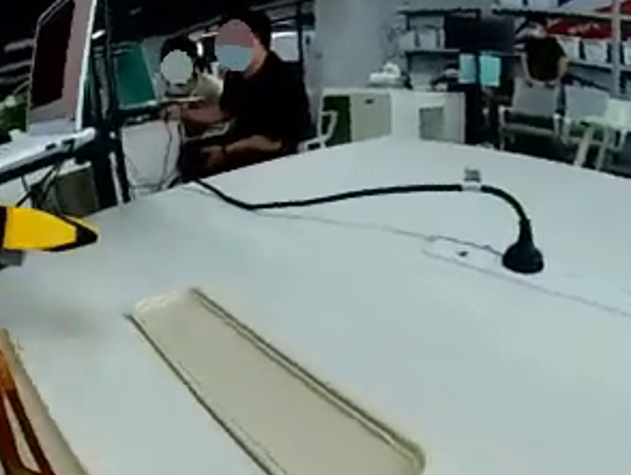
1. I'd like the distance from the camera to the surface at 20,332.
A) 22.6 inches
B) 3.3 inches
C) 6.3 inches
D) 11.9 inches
D
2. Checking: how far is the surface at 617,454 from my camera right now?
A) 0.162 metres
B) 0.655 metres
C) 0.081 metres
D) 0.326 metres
A
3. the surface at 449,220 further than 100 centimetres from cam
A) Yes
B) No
B
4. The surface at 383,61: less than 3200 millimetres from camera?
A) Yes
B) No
B
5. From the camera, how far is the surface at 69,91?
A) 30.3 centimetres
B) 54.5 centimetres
B
